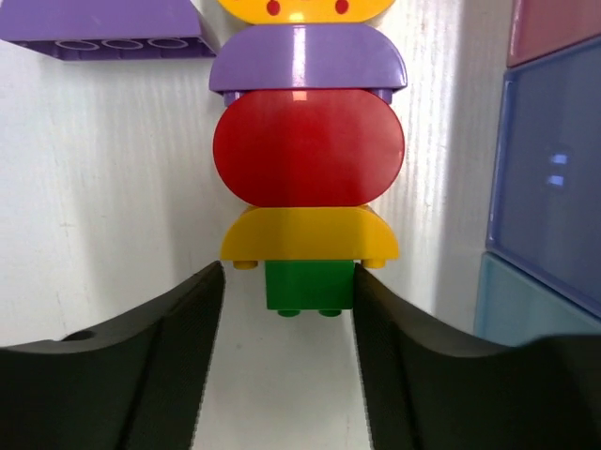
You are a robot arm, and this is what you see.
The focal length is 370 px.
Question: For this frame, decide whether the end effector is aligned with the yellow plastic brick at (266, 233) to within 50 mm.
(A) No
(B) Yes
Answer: B

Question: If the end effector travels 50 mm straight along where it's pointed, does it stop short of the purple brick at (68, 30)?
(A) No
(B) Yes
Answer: A

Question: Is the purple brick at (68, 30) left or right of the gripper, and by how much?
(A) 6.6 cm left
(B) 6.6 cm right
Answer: A

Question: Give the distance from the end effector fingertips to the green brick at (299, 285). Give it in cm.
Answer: 1.6 cm

